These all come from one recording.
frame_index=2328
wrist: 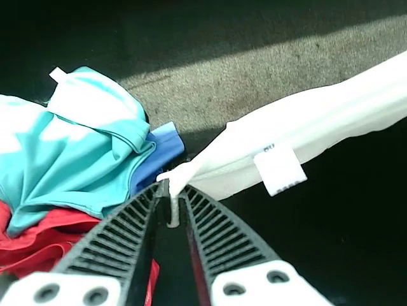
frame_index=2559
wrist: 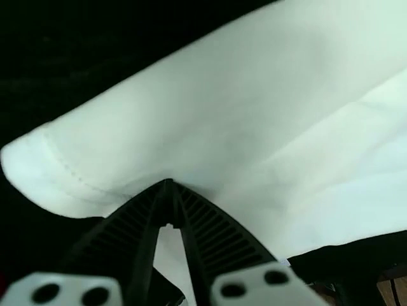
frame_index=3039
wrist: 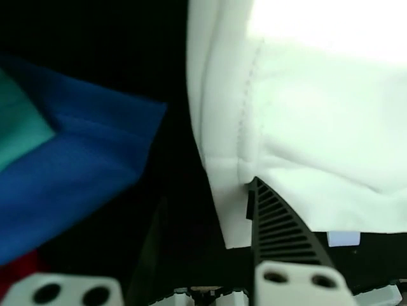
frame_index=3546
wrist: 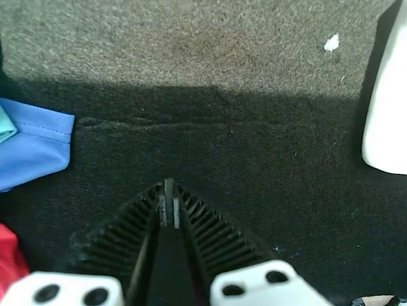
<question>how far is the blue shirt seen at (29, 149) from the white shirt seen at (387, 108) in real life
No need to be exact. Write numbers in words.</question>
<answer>nine inches</answer>
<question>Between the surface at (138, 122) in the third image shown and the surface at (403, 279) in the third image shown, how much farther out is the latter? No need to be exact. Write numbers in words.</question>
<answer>five inches</answer>
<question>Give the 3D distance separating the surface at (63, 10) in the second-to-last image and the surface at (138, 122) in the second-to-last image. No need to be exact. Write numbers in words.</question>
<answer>two inches</answer>
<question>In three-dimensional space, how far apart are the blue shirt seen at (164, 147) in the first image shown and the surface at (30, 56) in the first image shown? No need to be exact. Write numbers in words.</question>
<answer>nine inches</answer>
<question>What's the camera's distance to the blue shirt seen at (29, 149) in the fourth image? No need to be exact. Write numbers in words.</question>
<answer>eight inches</answer>
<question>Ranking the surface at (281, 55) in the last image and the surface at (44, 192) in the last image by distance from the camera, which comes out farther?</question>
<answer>the surface at (44, 192) in the last image</answer>
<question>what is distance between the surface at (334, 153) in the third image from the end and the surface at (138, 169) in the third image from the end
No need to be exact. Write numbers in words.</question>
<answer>four inches</answer>
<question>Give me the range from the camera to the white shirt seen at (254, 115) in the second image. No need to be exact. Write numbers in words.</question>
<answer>six inches</answer>
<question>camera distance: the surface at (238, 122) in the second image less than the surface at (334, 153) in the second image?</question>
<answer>yes</answer>
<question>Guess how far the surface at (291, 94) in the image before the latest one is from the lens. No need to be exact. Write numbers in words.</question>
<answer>five inches</answer>
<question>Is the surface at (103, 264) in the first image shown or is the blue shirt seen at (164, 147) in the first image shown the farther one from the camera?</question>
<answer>the blue shirt seen at (164, 147) in the first image shown</answer>
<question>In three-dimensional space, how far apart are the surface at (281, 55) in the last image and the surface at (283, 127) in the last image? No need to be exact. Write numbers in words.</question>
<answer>two inches</answer>
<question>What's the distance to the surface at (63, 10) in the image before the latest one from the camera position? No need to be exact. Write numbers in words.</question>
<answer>four inches</answer>
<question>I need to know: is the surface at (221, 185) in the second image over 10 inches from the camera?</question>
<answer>no</answer>
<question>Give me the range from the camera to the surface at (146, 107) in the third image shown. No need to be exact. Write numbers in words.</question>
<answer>four inches</answer>
